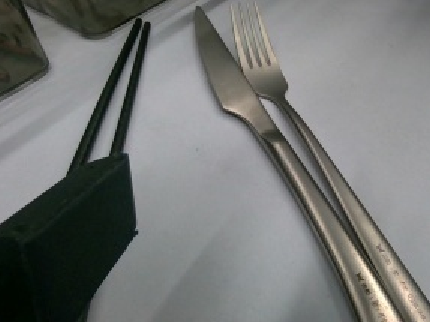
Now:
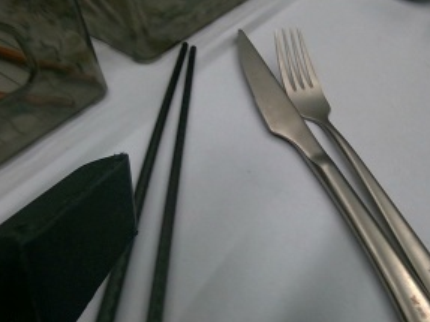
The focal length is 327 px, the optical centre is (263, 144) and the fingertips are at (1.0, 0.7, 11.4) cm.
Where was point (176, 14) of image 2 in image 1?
out of view
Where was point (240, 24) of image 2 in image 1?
[200, 2]
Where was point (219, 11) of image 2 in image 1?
out of view
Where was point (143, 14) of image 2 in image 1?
out of view
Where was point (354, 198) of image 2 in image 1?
[306, 176]
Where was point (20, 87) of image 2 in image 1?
out of view
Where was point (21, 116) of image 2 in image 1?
out of view
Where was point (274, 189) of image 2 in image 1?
[223, 167]
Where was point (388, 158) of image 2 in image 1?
[345, 136]
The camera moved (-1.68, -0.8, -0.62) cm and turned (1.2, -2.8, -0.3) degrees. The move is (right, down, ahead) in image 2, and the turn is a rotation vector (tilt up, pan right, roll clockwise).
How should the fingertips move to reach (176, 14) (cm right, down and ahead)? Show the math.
In image 1: out of view, so can't triangulate
Estimated depth ~ 21.1 cm
Right of the camera = (x - centre x) * depth / focal length = (176 - 263) * 21.1 / 327 = -5.6 cm
Down from the camera = (y - centre y) * depth / focal length = (14 - 144) * 21.1 / 327 = -8.4 cm
Offset = (right, down, depth) - fingertips = (-5.6, -8.4, 21.1) - (1.0, 0.7, 11.4) = (-6.6, -9.1, 9.7) cm
Is that point where the fingertips would close? no
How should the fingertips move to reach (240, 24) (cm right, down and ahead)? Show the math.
In image 1: (200, 2)
Lens distortion: small
Corrected for the turn = (200, 2) rotated by (-1.2, 2.8, 0.3) degrees = (218, 11)
Shift in x = 218 - 240 = -22 px
Pixels from centre = 218 - 263 = -45 px
Depth = (focal length * move right - pixels from centre * move ahead) / shift = (327 * (-1.68) - (-45) * (-0.62)) / (-22) = (-549.36 - 27.9) / (-22) = -577.26 / (-22) = 26.2 cm
Right of the camera = (x - centre x) * depth / focal length = (240 - 263) * 26.2 / 327 = -1.8 cm
Down from the camera = (y - centre y) * depth / focal length = (24 - 144) * 26.2 / 327 = -9.6 cm
Offset = (right, down, depth) - fingertips = (-1.8, -9.6, 26.2) - (1.0, 0.7, 11.4) = (-2.8, -10.3, 14.8) cm
Is that point where the fingertips would close? no
